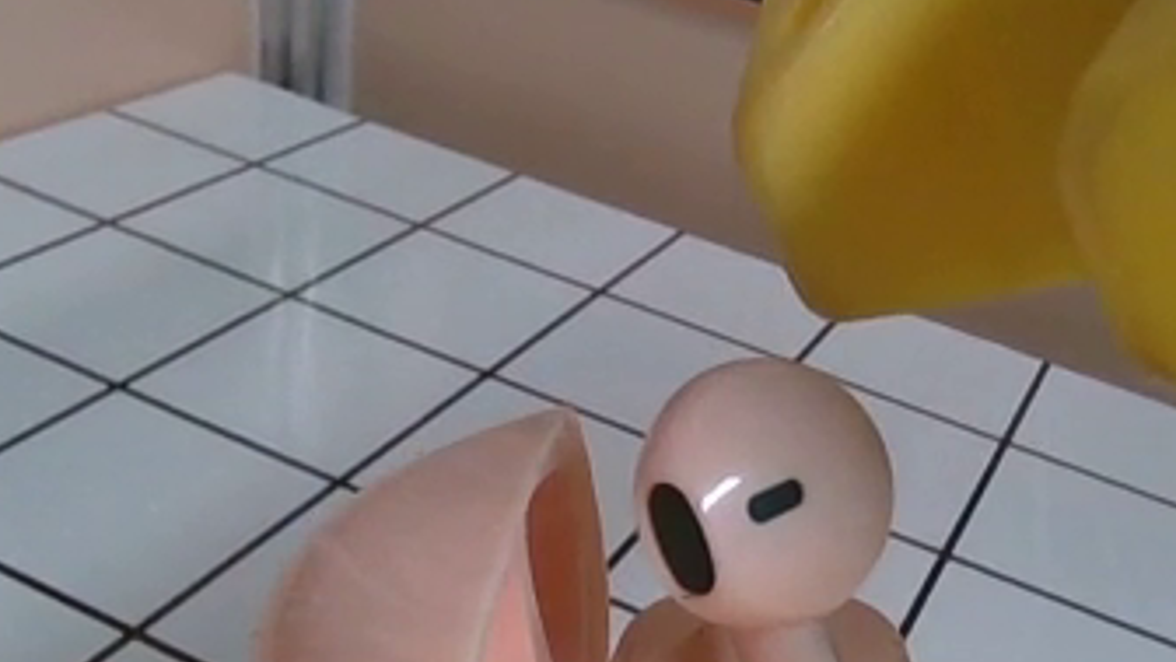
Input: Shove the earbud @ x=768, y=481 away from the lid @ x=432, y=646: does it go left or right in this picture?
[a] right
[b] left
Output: a
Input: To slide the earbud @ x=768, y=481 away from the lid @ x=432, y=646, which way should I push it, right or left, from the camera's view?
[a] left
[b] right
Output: b
